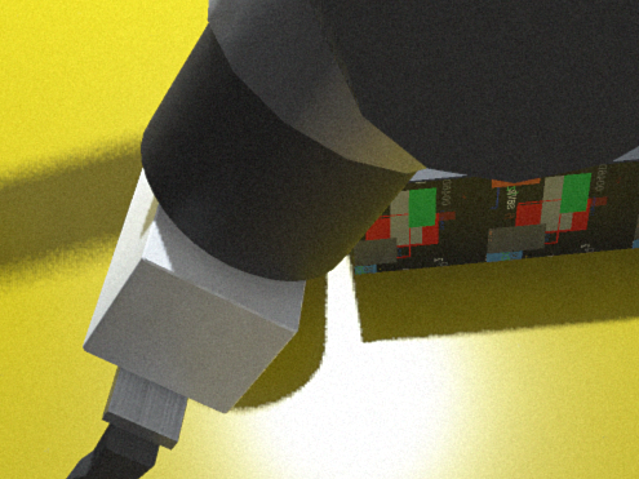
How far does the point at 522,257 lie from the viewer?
2.185 feet

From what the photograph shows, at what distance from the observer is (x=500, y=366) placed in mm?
614

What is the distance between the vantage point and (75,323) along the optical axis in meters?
0.650

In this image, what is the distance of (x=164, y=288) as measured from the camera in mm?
335

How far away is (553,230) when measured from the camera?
65.3cm

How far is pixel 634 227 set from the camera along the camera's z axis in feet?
2.155

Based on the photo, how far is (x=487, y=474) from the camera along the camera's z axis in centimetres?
56.7

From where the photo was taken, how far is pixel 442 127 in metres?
0.267

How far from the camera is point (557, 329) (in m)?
0.630
